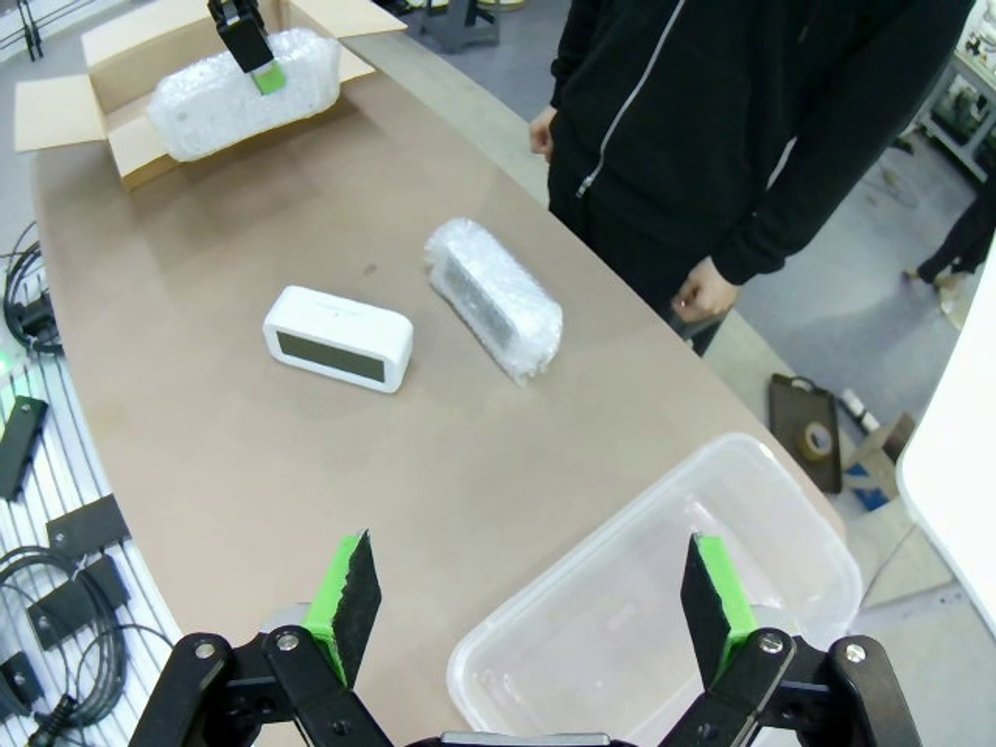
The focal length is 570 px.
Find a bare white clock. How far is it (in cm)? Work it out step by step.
Pixel: (338, 338)
Endpoints: (266, 317), (410, 358)
Apparent size = √((410 − 266)² + (358 − 317)²) = 150 px
Actual size ≈ 14.0 cm
Distance = focal length × actual size / apparent size = 570 × 14.0 / 150 = 53.2 cm
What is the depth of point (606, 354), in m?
0.605
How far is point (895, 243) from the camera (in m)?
2.374
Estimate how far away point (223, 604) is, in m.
0.427
